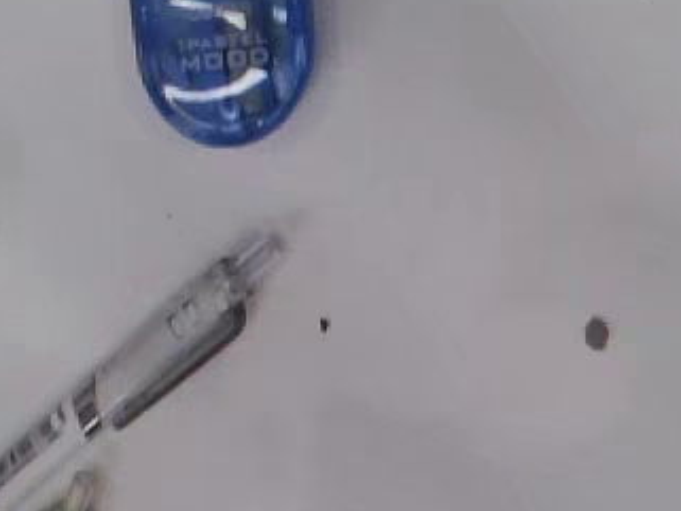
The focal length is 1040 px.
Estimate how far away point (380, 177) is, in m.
0.229
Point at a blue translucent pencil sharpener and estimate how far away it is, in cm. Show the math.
Pixel: (221, 11)
Edges: (137, 48), (312, 32)
Size in the image = √((312 − 137)² + (48 − 32)²) = 176 px
Real size ≈ 3.5 cm
Distance = focal length × real size ÷ size in the image = 1040 × 3.5 ÷ 176 = 20.7 cm
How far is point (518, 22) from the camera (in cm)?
21.7
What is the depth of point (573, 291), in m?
0.231
